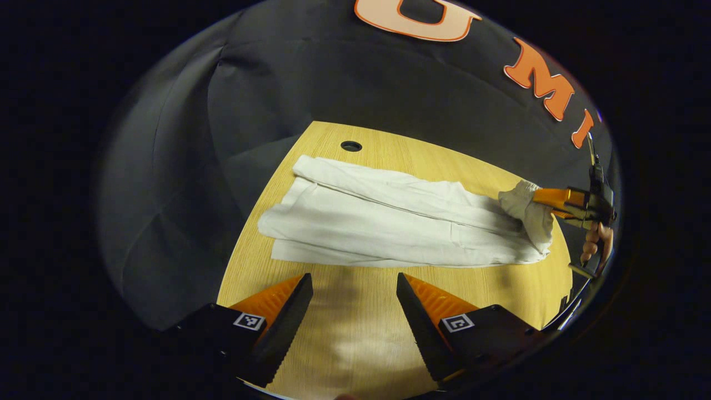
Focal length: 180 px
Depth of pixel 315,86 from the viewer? 41.9cm
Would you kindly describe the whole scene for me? A fisheye view shows a folded pale cloth lying on a light wooden table, with dark drapery behind it and large orange letters at the top. Two black and orange gripper jaws reach in from the bottom edge. On the right, another black and orange gripper, with a hand near it, holds the end of the cloth.
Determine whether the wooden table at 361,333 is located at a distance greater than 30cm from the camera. no
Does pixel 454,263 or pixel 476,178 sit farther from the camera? pixel 476,178
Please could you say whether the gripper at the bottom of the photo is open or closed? It is open.
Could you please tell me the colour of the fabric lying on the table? White or off-white.
